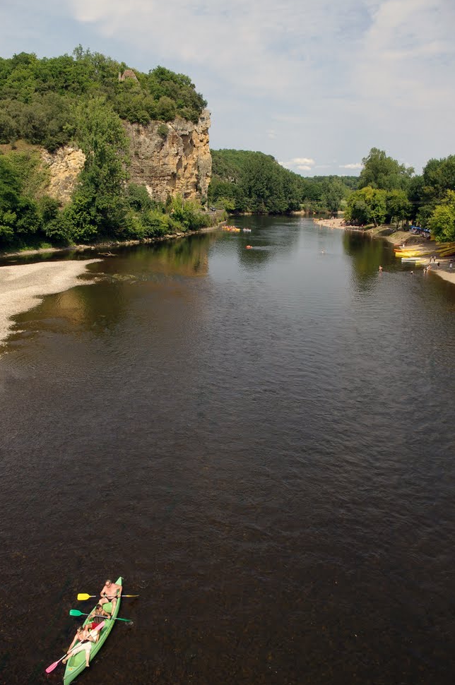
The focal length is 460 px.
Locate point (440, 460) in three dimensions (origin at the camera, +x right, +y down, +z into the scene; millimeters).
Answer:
(9003, 5005, 19545)

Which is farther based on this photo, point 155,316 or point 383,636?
point 155,316

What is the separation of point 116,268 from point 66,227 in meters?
14.9

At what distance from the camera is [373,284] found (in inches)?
2118

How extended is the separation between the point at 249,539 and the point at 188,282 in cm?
3861

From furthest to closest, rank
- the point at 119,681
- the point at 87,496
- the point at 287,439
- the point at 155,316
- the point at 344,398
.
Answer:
the point at 155,316
the point at 344,398
the point at 287,439
the point at 87,496
the point at 119,681

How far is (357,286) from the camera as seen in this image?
174 feet

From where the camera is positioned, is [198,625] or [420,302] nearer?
[198,625]

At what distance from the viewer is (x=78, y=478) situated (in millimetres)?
17798

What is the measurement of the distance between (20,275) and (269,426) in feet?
126

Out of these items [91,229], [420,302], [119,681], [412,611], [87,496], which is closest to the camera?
[119,681]

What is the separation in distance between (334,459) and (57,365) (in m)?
17.2

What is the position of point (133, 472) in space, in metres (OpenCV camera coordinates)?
(-3.75, 5.16, 18.27)

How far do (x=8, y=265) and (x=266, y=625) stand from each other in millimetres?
51939

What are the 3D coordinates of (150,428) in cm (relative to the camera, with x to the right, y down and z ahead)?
(-359, 399, 2135)

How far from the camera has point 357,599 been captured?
1323 centimetres

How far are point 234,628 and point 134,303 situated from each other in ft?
107

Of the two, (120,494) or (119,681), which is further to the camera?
(120,494)

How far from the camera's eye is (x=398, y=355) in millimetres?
30872

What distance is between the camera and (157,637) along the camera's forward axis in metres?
12.0

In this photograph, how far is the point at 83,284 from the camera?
47.3 metres

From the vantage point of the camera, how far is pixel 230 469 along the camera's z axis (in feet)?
61.0

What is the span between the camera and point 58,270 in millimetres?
53428
